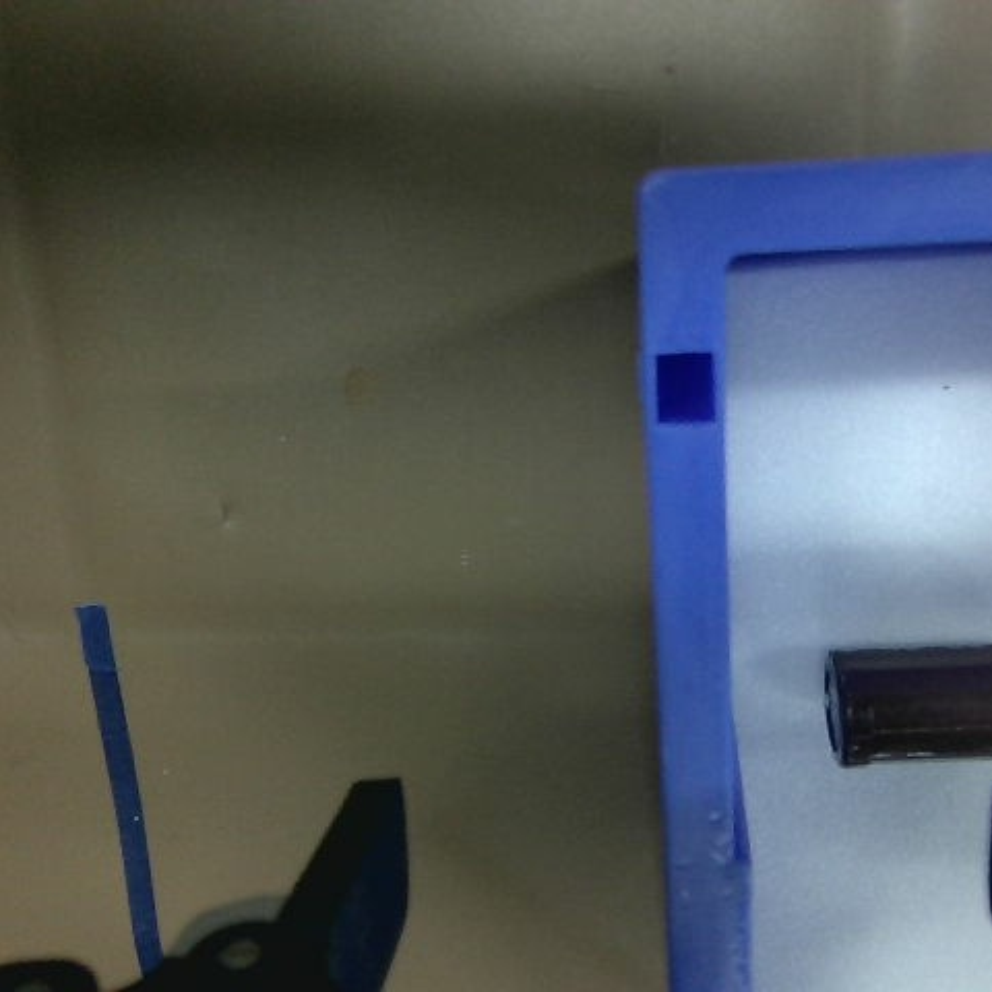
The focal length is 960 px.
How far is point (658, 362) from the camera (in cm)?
13.2
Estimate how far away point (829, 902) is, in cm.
28.6
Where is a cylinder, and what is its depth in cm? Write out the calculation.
Pixel: (976, 701)
Edge pixels: (936, 648), (940, 758)
Size in the image = √((940 − 936)² + (758 − 648)²) = 110 px
Actual size ≈ 2.8 cm
Depth = focal length × actual size ÷ size in the image = 960 × 2.8 ÷ 110 = 24.4 cm
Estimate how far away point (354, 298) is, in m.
0.270
